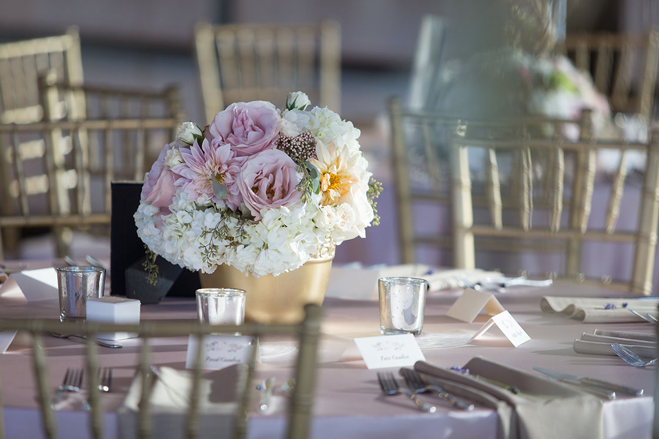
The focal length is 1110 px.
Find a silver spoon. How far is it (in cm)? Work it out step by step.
Pixel: (83, 338)
Opposite edges: (44, 331), (122, 346)
Size in the image = sqrt((122 - 44)**2 + (346 - 331)**2) = 79 px
True size ~ 10.4 cm
Distance = focal length * true size / size in the image = 1110 * 10.4 / 79 = 146.1 cm
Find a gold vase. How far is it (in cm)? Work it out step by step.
Pixel: (278, 287)
Opposite edges: (203, 287), (328, 280)
Size in the image = sqrt((328 - 203)**2 + (287 - 280)**2) = 125 px
True size ~ 17.4 cm
Distance = focal length * true size / size in the image = 1110 * 17.4 / 125 = 154.5 cm
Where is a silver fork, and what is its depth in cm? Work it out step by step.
Pixel: (426, 388)
Opposite edges: (399, 371), (472, 409)
Size in the image = sqrt((472 - 399)**2 + (409 - 371)**2) = 82 px
True size ~ 9.7 cm
Distance = focal length * true size / size in the image = 1110 * 9.7 / 82 = 131.3 cm
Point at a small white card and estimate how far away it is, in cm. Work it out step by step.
Pixel: (221, 351)
Opposite edges: (186, 355), (258, 347)
Size in the image = sqrt((258 - 186)**2 + (355 - 347)**2) = 72 px
True size ~ 8.7 cm
Distance = focal length * true size / size in the image = 1110 * 8.7 / 72 = 134.1 cm
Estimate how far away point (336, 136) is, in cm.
151.5
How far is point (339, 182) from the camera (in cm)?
151.9
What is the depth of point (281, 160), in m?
1.461
